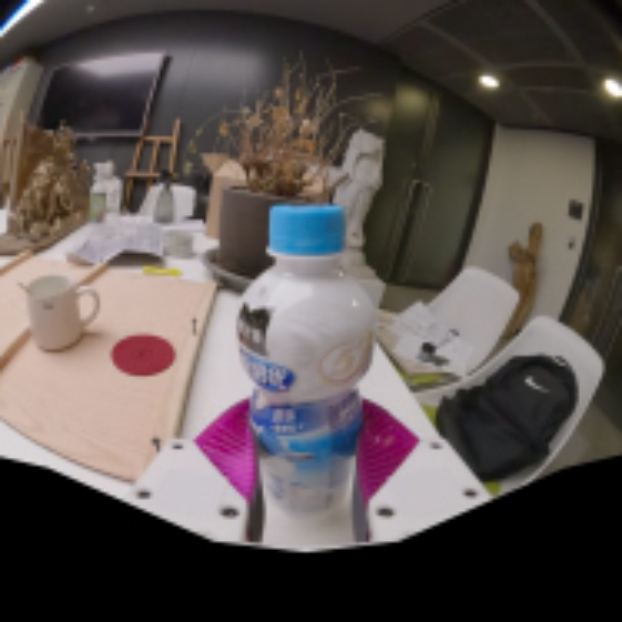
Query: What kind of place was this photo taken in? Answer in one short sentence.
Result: It is an indoor room with dark walls that looks like an art studio, with an easel and a white statue.
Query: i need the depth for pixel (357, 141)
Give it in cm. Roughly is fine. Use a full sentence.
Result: Pixel (357, 141) lies at roughly 206 cm from the camera.
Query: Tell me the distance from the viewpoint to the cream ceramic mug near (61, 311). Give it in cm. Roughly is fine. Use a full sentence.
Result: From the lens, the cream ceramic mug near (61, 311) is about 26 cm away.
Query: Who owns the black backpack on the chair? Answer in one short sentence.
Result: The photo doesn't show who owns the backpack, so I can't tell.
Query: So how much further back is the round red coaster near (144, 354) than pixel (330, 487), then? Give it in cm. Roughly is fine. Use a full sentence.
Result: In this image, the round red coaster near (144, 354) is behind pixel (330, 487) by roughly 21 cm.
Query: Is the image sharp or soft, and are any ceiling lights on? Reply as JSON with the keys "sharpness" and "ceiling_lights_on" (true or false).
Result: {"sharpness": "soft", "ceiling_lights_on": true}
